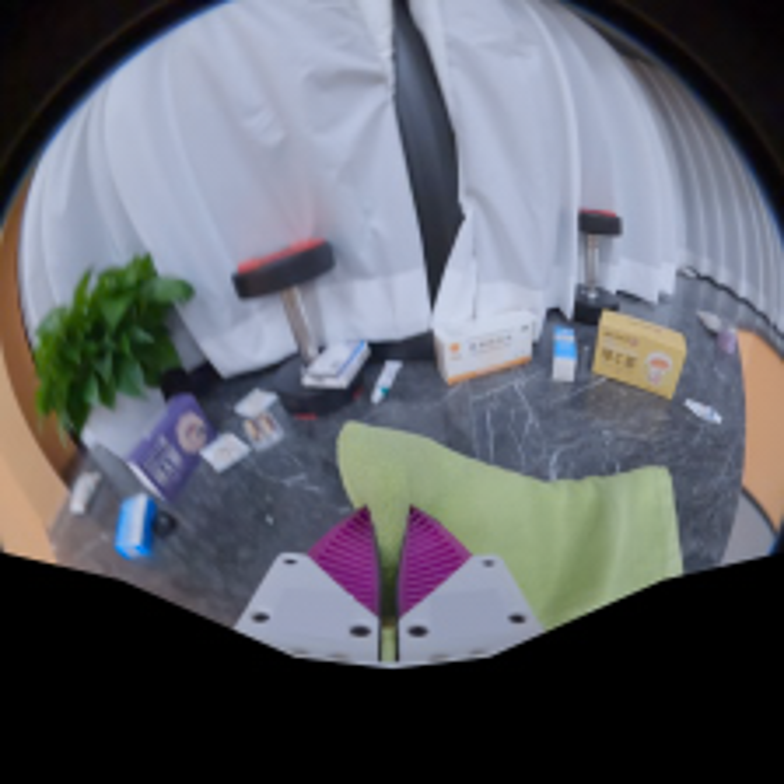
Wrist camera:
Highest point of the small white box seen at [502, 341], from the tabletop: 76 millimetres
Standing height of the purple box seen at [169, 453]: 93 millimetres
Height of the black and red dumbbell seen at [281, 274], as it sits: 251 millimetres
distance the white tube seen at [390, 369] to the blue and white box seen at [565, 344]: 318 millimetres
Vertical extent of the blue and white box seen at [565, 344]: 41 millimetres
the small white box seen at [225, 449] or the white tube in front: the small white box
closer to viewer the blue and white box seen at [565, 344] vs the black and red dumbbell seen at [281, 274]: the black and red dumbbell
